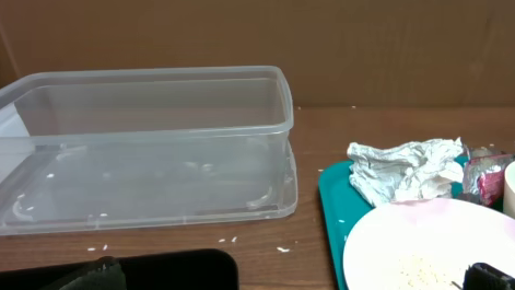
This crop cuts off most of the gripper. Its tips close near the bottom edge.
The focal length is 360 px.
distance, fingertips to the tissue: 29.2 cm
